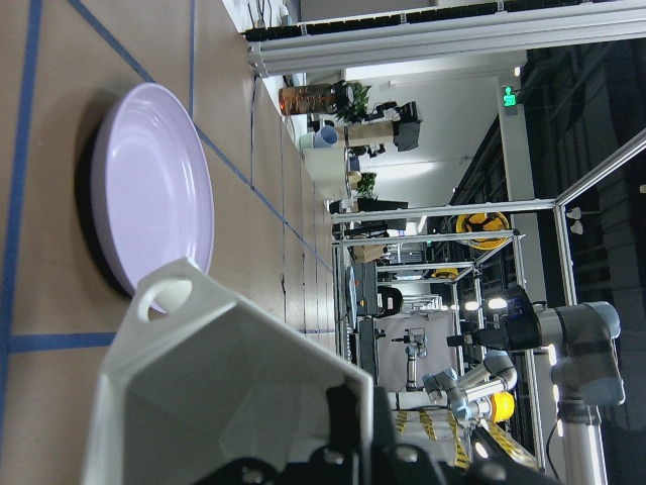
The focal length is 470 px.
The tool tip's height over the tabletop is 199 mm.
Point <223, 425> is 146 mm above the tabletop.
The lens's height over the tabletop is 210 mm.
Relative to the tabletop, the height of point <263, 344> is 162 mm.
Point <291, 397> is 174 mm above the tabletop.
